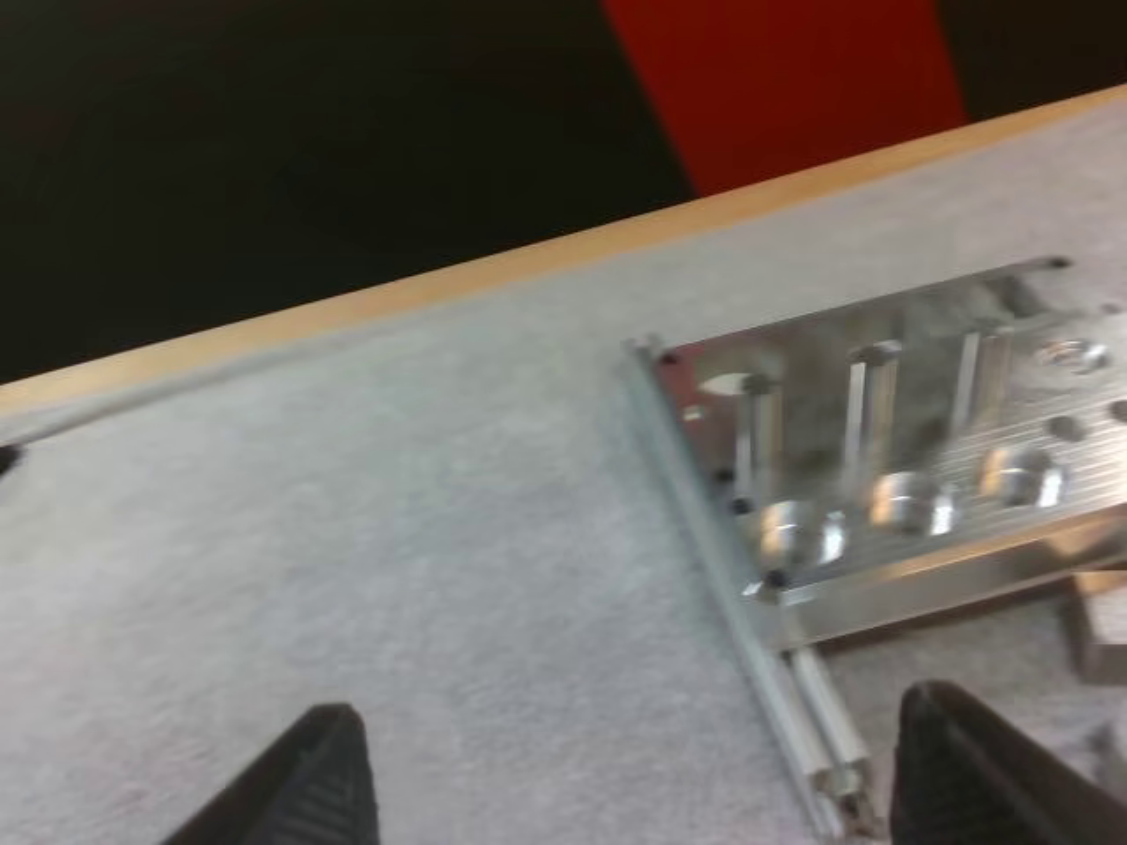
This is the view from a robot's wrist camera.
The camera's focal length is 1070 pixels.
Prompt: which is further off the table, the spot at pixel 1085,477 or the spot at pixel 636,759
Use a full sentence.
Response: The one that's higher is the spot at pixel 1085,477.

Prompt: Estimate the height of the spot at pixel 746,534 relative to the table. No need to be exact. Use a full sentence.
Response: Relative to the table, the height of the spot at pixel 746,534 is 6 centimeters.

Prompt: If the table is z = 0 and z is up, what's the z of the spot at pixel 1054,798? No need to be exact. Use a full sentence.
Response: Measured up from the table, the spot at pixel 1054,798 is at 33 centimeters.

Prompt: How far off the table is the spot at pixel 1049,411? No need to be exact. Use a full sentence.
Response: Measured up from the table, the spot at pixel 1049,411 is at 6 centimeters.

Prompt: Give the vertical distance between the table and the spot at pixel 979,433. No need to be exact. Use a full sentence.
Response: The spot at pixel 979,433 is 6 centimeters above the table.

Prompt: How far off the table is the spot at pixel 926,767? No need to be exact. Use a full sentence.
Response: Measured up from the table, the spot at pixel 926,767 is at 32 centimeters.

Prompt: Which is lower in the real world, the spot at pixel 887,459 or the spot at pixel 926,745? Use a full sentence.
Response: The one that's lower is the spot at pixel 887,459.

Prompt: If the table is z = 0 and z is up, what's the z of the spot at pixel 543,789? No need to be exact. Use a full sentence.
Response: The spot at pixel 543,789 is 0 centimeters above the table.

